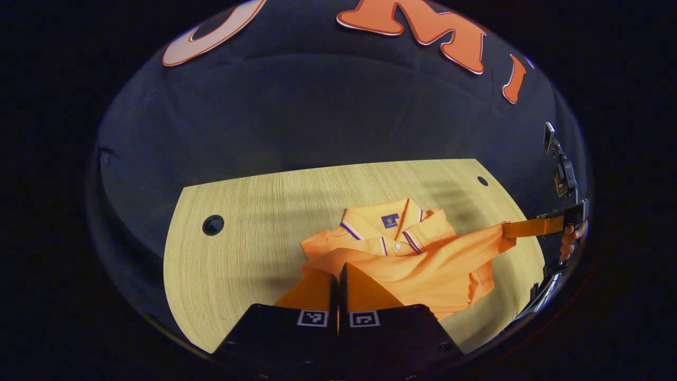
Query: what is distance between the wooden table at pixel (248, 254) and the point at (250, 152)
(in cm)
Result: The estimated distance from the point at (250, 152) to the wooden table at pixel (248, 254) is 24.6 cm.
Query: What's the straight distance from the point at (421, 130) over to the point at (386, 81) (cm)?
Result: Measured point to point, the point at (421, 130) and the point at (386, 81) are 18.7 cm apart.
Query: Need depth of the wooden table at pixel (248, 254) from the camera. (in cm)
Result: Relative to the camera, the wooden table at pixel (248, 254) sits at a depth of 26.0 cm.
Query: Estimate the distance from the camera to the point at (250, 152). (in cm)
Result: From the lens, the point at (250, 152) is about 33.5 cm away.
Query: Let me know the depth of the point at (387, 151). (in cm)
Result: The point at (387, 151) has a depth from the camera of 43.4 cm.
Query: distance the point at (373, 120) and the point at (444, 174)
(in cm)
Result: As the crow flies, the point at (373, 120) to the point at (444, 174) is 32.5 cm.
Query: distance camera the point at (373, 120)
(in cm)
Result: The distance between the lens and the point at (373, 120) is 33.4 cm.
